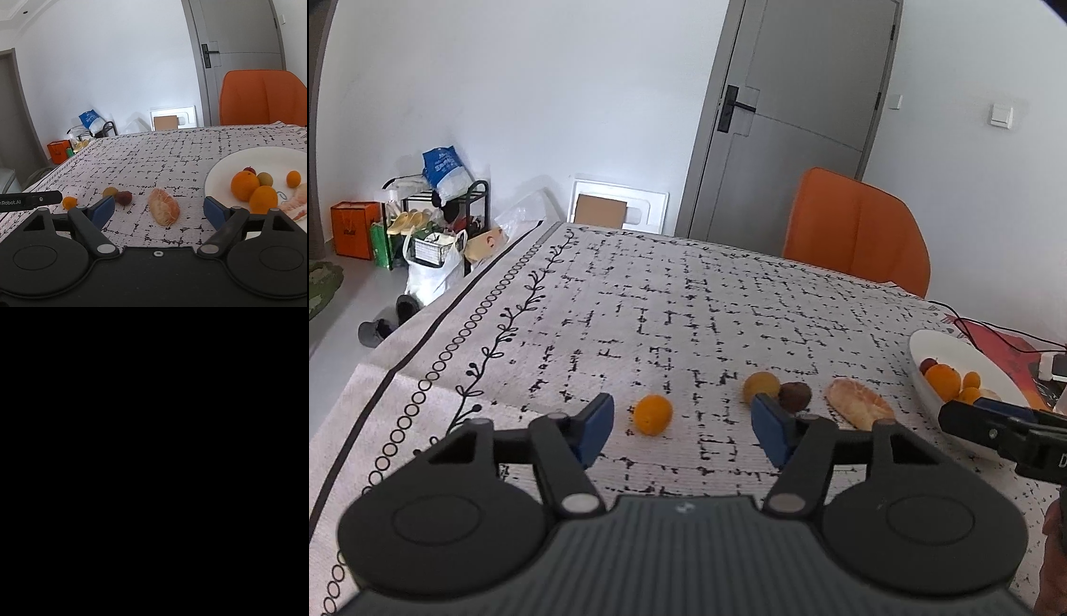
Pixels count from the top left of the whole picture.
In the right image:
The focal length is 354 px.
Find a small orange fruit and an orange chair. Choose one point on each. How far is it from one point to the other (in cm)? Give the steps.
Small orange fruit: pixel (652, 415), depth ≈ 20.1 cm
Orange chair: pixel (858, 228), depth ≈ 79.8 cm
Gap across the image ≈ 53.7 cm
Depth gap = 79.8 - 20.1 = 59.7 cm
Total distance = sqrt(gap across the image^2 + depth gap^2) = sqrt(53.7^2 + 59.7^2) = 80.3 cm
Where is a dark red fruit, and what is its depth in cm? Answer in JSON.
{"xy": [796, 396], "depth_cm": 24.1}
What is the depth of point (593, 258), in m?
0.395
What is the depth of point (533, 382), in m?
0.216
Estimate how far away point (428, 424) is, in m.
0.162
